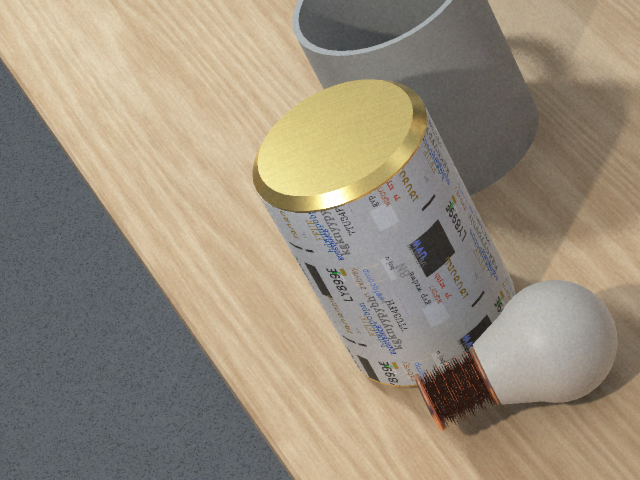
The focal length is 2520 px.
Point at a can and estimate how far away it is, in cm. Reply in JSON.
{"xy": [382, 228], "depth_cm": 96.9}
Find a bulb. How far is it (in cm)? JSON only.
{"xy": [529, 354], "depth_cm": 96.0}
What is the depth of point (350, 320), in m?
1.01
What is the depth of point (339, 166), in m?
0.97
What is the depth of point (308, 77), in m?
1.22
